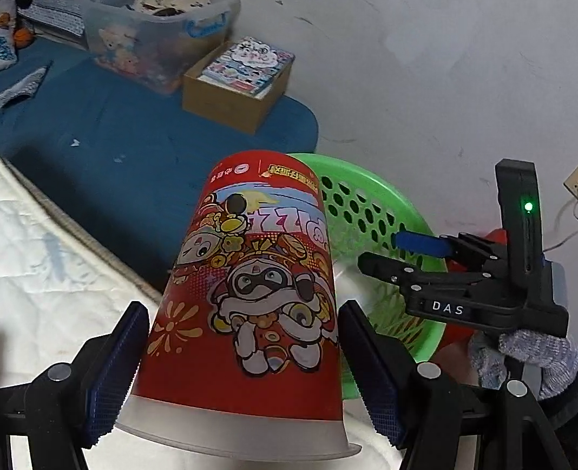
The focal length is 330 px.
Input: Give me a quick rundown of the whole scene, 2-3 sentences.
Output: A gripper's two dark fingers are on either side of a red paper cup with cartoon characters, held over a bright green basket with holes and a white quilted surface. Behind is a dark blue surface with a clear plastic bin and an open cardboard box, next to a plain grey wall. On the right there's a second black gripper-like device marked DAS with a small green light.
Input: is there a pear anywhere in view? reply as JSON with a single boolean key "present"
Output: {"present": false}
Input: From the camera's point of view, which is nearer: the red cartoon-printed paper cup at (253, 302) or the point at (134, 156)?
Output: The red cartoon-printed paper cup.
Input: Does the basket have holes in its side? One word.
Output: Yes
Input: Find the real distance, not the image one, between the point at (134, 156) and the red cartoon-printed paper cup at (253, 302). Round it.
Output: Roughly 27 in.
